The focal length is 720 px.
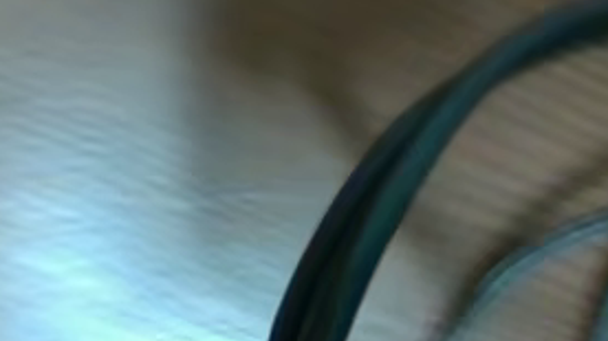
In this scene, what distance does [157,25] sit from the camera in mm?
134

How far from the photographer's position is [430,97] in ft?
0.463

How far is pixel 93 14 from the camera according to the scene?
5.23 inches

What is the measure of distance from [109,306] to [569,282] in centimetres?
9.7

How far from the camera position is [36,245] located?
14.2cm

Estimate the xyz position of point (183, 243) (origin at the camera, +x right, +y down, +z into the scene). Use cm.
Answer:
(-2.5, 1.5, 14.5)

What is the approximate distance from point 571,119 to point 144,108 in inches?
3.35

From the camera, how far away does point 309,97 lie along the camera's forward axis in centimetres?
14.0

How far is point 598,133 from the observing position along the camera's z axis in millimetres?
147

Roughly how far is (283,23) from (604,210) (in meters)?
0.077

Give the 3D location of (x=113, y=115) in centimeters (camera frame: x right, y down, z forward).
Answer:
(-3.7, -1.1, 13.8)

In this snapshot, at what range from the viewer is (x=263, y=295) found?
14.9cm

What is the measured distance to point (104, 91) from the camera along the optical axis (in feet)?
0.448

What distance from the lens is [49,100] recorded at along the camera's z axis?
13.6 cm

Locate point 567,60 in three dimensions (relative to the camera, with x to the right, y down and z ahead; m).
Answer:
(0.052, -0.022, 0.143)

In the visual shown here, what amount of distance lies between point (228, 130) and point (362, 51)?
30mm

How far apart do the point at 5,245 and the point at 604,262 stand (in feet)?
0.407

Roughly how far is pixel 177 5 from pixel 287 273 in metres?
0.058
